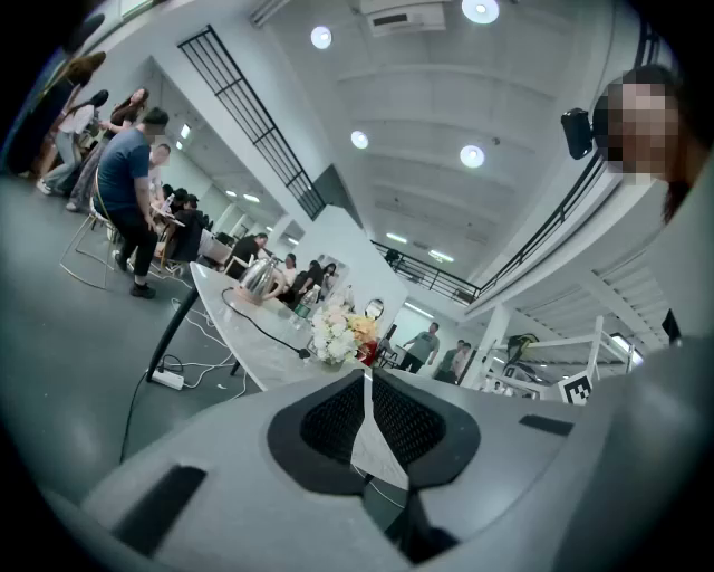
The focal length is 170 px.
(1) What's the distance from my viewpoint to point (263, 342)?
Solution: 0.43 m
(2) What's the distance from my viewpoint to point (404, 226)?
Solution: 6.19 m
(3) What's the distance from my viewpoint to point (499, 165)?
Solution: 2.67 m
(4) What's the distance from my viewpoint to point (437, 250)?
Solution: 5.83 m
(5) What's the distance from my viewpoint to point (301, 208)?
Solution: 4.86 m
(6) What's the distance from my viewpoint to point (219, 257)?
Solution: 2.56 m
